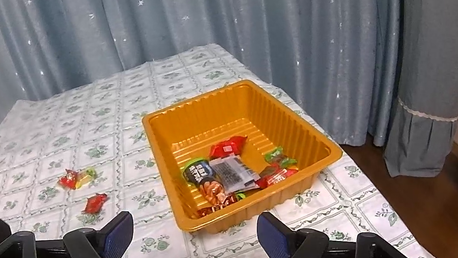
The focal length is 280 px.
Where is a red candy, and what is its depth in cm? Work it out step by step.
Position in the image: (94, 202)
Edges: (88, 214), (101, 193)
Span in the image = √((101 − 88)² + (214 − 193)²) = 25 px
Actual span ≈ 3.9 cm
Depth = focal length × actual span / span in the image = 280 × 3.9 / 25 = 43.7 cm
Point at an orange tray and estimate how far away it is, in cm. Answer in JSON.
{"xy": [294, 115], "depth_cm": 40.0}
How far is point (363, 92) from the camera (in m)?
1.228
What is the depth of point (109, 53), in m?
0.903
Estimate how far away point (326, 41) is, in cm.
113.5
